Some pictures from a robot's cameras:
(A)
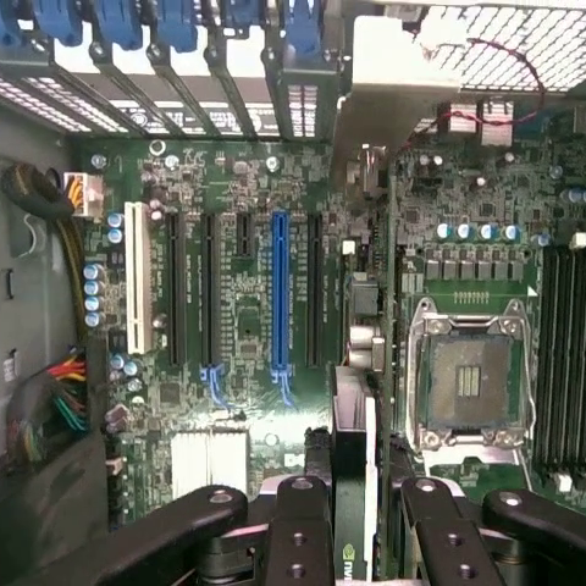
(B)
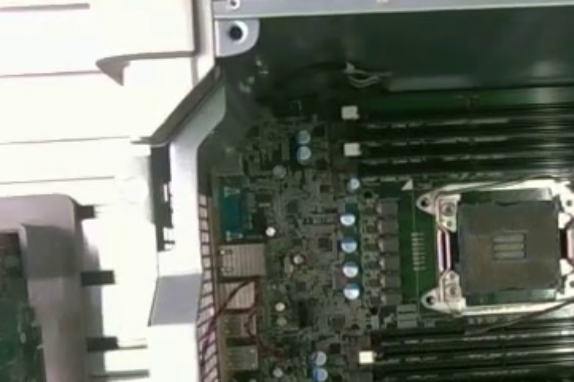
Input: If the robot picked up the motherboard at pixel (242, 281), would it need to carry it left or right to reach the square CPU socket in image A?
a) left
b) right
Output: b
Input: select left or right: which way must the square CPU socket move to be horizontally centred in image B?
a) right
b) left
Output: b
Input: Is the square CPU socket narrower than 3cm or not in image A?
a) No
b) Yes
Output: a
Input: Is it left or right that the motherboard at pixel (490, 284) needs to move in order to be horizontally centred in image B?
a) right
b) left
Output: b
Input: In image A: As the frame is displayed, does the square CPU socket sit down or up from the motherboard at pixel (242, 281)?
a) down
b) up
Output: a
